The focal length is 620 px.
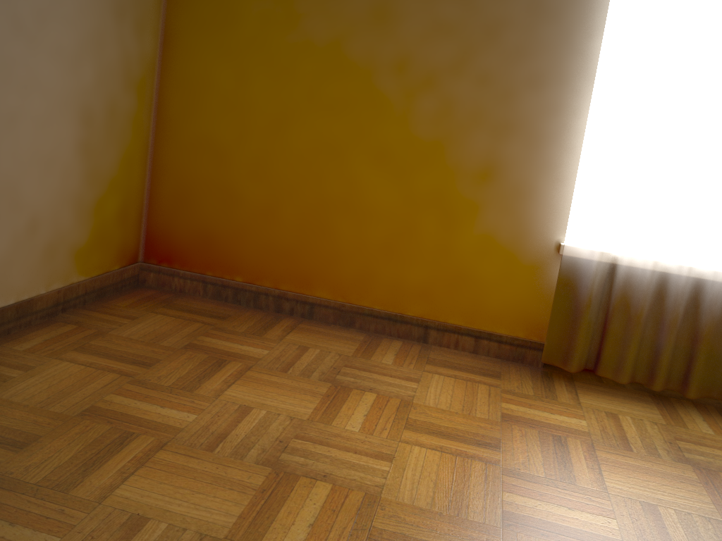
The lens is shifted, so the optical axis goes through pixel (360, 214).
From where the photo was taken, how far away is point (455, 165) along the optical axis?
7.62 ft

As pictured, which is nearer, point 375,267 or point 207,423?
point 207,423

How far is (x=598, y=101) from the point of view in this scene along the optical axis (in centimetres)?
212

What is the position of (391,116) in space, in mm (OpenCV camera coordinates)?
(116, -371, 2355)

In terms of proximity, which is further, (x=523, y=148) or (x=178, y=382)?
(x=523, y=148)

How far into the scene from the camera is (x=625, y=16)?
2069 mm

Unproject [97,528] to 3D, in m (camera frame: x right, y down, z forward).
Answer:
(-0.49, 0.58, 1.15)

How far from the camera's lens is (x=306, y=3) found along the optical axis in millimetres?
2379

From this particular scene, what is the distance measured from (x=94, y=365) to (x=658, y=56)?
2.04m

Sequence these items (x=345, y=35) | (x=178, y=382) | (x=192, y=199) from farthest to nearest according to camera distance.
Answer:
(x=192, y=199)
(x=345, y=35)
(x=178, y=382)

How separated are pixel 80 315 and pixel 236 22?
49.1 inches

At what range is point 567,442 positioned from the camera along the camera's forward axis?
176 centimetres

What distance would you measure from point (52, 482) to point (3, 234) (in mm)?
899

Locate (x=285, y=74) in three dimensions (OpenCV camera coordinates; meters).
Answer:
(-0.30, -0.55, 2.43)

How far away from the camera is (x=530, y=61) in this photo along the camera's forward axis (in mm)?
2226

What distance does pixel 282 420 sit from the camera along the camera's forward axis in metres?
1.66

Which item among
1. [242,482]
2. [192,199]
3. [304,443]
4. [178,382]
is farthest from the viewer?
[192,199]

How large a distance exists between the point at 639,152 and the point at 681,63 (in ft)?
1.03

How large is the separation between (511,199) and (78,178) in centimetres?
155

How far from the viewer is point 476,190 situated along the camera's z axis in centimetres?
232

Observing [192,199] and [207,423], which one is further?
[192,199]

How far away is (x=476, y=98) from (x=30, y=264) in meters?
1.62

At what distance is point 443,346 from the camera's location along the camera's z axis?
2.41 meters
